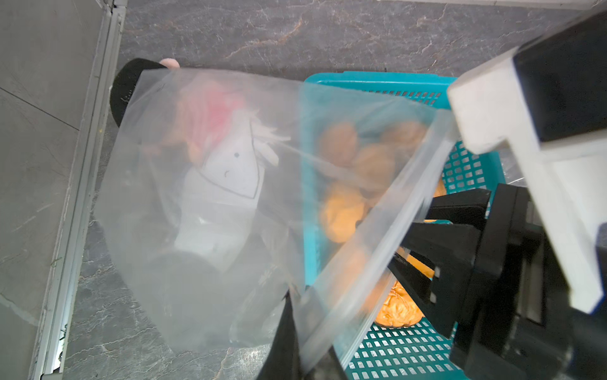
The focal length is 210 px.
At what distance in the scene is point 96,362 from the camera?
0.28 meters

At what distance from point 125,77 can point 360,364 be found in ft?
1.51

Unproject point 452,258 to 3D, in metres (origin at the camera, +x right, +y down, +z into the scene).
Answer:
(0.074, 0.036, 0.105)

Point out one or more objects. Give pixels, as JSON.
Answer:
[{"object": "teal basket", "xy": [378, 78]}, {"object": "clear zipper bag", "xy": [203, 263]}, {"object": "pink plush doll", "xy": [211, 108]}]

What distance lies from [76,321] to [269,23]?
1.826ft

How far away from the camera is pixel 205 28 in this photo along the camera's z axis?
420mm

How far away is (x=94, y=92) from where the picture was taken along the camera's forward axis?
408mm

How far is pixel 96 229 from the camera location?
12.61 inches

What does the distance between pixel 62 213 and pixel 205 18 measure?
0.42m

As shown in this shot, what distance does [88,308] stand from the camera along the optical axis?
29.5 centimetres

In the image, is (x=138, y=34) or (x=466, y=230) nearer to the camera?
(x=466, y=230)

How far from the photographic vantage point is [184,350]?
0.962 feet

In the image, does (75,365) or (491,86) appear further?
(75,365)

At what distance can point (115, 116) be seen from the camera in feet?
1.00

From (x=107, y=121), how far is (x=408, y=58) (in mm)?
577

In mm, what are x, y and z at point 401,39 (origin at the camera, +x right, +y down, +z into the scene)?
(208, -282, 449)

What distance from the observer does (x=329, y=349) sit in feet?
0.21

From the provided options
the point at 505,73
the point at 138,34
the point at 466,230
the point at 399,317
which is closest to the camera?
the point at 505,73
